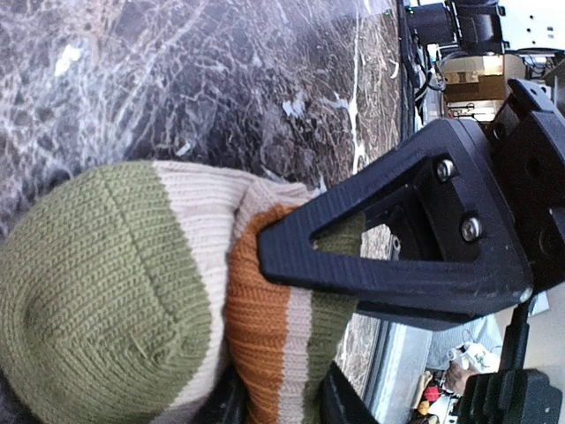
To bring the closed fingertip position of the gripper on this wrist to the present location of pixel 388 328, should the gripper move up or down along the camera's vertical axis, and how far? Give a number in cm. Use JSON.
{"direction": "down", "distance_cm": 5.8}

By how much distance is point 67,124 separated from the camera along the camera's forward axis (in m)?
0.054

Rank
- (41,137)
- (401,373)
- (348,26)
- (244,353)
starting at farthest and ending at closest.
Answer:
(401,373) → (348,26) → (244,353) → (41,137)

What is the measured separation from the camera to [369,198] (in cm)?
9.2

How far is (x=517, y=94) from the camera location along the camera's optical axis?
2.89 inches

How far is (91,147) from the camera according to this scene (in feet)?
0.196

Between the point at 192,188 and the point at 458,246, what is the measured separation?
0.256ft

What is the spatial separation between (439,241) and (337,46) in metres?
0.136

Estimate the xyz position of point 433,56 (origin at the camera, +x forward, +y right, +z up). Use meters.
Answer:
(0.370, 0.237, 0.234)

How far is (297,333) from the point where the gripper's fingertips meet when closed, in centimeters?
3.2

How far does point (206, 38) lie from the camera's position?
0.279ft

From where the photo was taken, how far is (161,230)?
0.203 ft

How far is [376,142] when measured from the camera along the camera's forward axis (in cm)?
21.8

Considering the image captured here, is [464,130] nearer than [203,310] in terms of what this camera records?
No

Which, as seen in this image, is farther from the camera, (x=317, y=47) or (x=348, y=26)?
(x=348, y=26)

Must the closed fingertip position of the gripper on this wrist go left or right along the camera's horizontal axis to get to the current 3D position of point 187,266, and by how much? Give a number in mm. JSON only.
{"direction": "left", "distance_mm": 22}

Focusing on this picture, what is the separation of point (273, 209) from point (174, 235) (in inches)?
1.43

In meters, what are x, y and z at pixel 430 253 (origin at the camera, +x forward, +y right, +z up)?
(0.098, 0.056, -0.015)

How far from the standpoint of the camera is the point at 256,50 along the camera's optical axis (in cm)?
10.5

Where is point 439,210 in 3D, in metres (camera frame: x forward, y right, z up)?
(0.090, 0.054, 0.001)

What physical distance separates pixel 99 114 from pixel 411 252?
112mm

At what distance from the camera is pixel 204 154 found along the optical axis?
3.46 inches

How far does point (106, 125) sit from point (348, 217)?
73 mm

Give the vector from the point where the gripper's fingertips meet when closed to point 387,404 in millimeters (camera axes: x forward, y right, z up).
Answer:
(207, 134, -177)

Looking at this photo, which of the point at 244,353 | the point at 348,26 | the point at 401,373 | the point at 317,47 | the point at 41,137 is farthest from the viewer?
the point at 401,373

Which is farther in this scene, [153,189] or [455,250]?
[455,250]
